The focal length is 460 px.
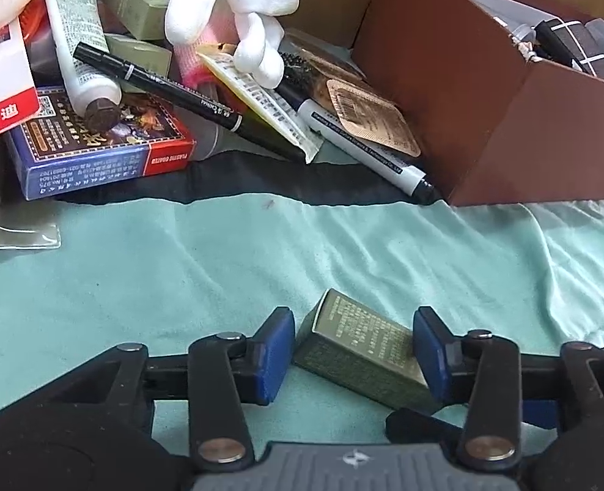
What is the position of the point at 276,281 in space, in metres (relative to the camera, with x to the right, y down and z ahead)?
(-0.011, 0.016, 0.195)

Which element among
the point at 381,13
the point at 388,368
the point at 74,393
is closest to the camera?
the point at 74,393

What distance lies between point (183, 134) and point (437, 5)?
0.174 meters

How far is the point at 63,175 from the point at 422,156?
203mm

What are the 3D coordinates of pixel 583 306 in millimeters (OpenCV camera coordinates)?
(167, 40, 234)

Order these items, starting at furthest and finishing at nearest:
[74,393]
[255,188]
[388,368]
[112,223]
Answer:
[255,188] > [112,223] > [388,368] > [74,393]

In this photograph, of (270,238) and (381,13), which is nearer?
(270,238)

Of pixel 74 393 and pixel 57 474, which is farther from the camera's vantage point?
pixel 74 393

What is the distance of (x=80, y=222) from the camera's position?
0.189 m

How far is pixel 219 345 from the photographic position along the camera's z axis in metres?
0.102

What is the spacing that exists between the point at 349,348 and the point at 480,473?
3.57 inches

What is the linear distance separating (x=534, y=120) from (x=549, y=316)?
10.8 cm

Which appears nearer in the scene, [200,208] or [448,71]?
[200,208]

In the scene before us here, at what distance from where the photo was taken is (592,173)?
11.08 inches

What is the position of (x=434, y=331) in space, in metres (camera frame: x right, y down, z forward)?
(0.037, 0.025, 0.123)

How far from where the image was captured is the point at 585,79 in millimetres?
198

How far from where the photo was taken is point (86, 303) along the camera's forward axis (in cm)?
16.7

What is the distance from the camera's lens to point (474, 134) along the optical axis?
0.233m

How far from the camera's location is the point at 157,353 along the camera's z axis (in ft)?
0.532

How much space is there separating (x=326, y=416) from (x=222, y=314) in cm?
5.7

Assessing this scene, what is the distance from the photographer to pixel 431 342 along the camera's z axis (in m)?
0.119

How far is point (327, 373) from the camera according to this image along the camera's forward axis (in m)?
0.161

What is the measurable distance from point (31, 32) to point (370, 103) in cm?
19.8
